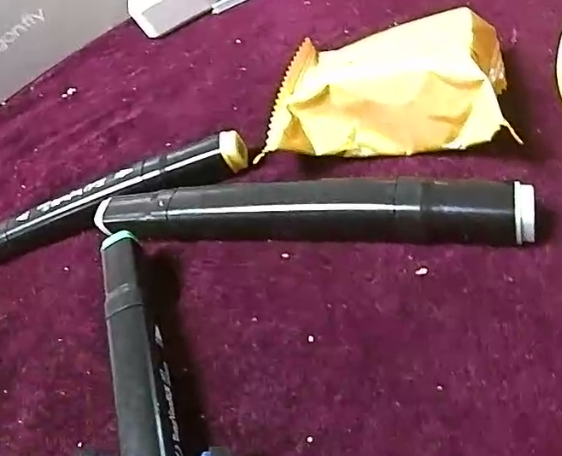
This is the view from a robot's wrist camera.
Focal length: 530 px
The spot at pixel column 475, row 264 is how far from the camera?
Approx. 12.8 centimeters.

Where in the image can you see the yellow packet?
column 390, row 92

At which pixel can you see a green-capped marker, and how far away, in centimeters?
column 138, row 374, 12.8 centimeters

